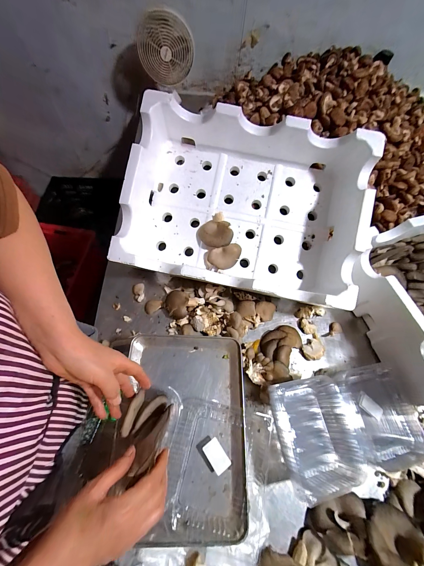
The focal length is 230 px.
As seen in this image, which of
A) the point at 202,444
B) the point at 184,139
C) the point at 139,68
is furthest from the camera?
the point at 139,68

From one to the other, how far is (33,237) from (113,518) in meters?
0.362

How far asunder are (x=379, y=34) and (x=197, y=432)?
1.531 metres

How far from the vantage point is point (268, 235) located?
0.666 metres

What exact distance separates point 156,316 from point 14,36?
1361 millimetres

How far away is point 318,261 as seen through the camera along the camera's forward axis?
0.654 m

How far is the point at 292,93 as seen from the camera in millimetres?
730

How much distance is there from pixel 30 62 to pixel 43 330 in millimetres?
1386

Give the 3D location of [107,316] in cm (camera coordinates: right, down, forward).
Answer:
(-28.8, 9.3, 61.9)

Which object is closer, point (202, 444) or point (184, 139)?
point (202, 444)

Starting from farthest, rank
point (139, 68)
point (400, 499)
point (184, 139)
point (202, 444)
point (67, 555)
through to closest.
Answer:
point (139, 68), point (184, 139), point (400, 499), point (202, 444), point (67, 555)

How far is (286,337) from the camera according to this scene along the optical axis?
23.02 inches

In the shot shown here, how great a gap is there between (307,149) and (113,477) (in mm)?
770

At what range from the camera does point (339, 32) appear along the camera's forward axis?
0.920 m

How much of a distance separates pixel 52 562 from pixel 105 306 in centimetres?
47.1

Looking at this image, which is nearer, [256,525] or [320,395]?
[256,525]

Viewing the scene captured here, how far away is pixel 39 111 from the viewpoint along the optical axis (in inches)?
45.81

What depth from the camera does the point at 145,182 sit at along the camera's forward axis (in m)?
0.644

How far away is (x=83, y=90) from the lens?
1056 mm

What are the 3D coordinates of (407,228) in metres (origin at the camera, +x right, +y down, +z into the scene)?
(0.525, -0.146, 0.619)

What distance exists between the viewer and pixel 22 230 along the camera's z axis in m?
0.301

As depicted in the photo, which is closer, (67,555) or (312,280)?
(67,555)

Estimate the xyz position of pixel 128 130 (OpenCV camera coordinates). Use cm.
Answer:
(-43.3, -78.8, 117.3)
